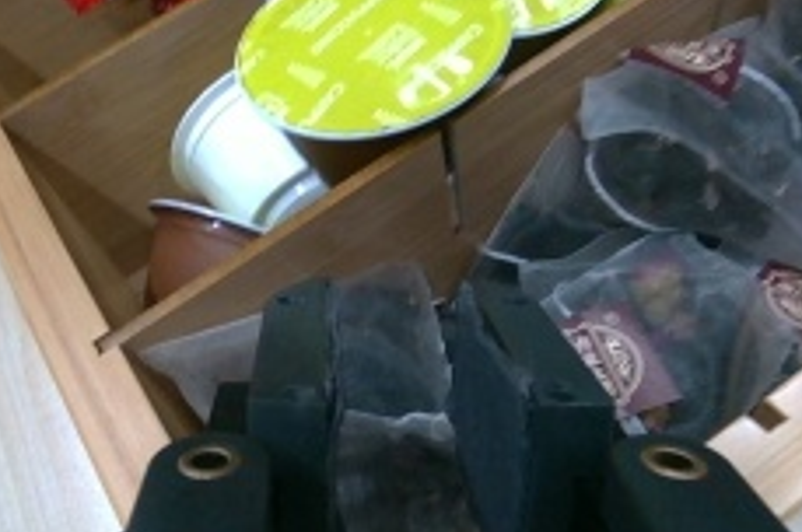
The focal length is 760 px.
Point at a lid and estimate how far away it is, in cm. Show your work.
Location: (372, 47)
Opposite edges: (242, 89), (504, 2)
Apparent size = √((504 - 242)² + (89 - 2)²) = 276 px
True size ≈ 5.2 cm
Depth = focal length · true size / apparent size = 760 · 5.2 / 276 = 14.3 cm
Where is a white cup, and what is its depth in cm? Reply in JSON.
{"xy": [239, 166], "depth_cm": 17.5}
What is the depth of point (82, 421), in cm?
12.0
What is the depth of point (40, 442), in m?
0.207
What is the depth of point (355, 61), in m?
0.139
